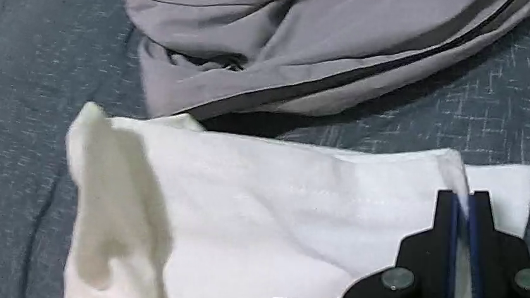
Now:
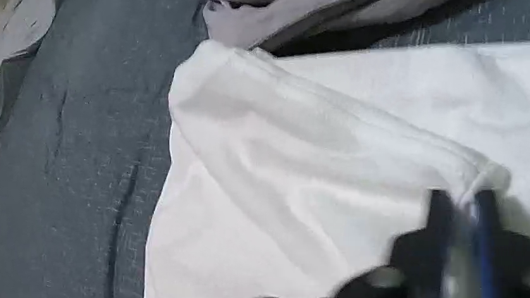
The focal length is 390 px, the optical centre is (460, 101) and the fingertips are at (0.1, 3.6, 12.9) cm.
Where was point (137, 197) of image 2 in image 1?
[54, 213]
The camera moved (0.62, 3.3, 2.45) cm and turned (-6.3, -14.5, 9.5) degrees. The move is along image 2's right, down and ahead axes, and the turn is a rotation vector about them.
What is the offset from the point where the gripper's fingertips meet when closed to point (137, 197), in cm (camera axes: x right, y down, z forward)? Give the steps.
Same point in image 1: (54, 213)
Lens distortion: too large to triangulate
Depth by eye ≈ 20.0 cm
Right of the camera ≈ -23.1 cm
Down from the camera ≈ 6.8 cm
From the fingertips = (right, down, depth) − fingertips = (-23.1, 6.8, 20.0) − (0.1, 3.6, 12.9) = (-23.2, 3.2, 7.1) cm
Between the fingers? no
